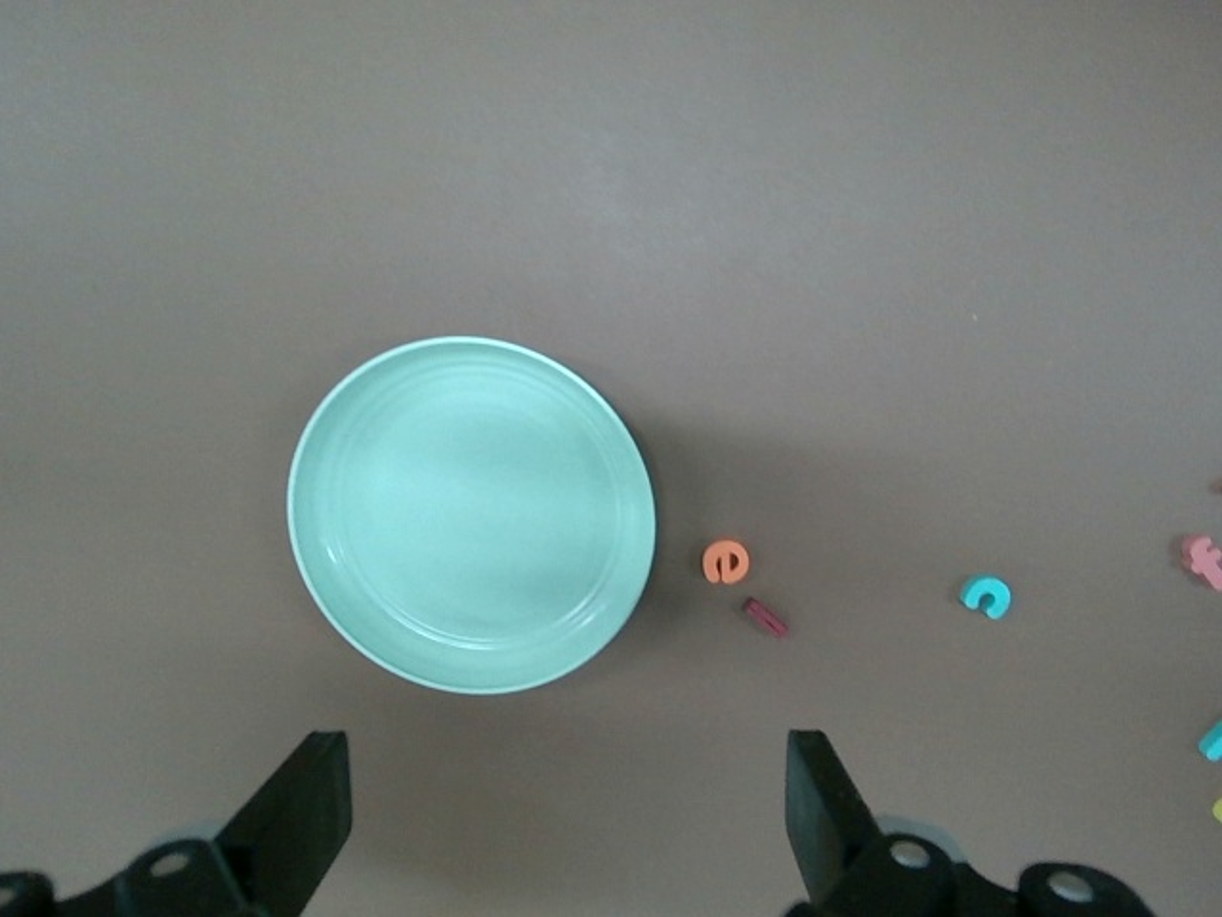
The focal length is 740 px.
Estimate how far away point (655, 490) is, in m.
0.411
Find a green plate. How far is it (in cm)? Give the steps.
Position in the image: (472, 497)
Endpoints: (289, 515), (653, 515)
Size in the image = 653 − 289 = 364 px
Actual size ≈ 19.6 cm
Depth = focal length × actual size / size in the image = 740 × 19.6 / 364 = 39.8 cm
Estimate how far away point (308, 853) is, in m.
0.129
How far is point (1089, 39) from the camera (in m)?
0.355
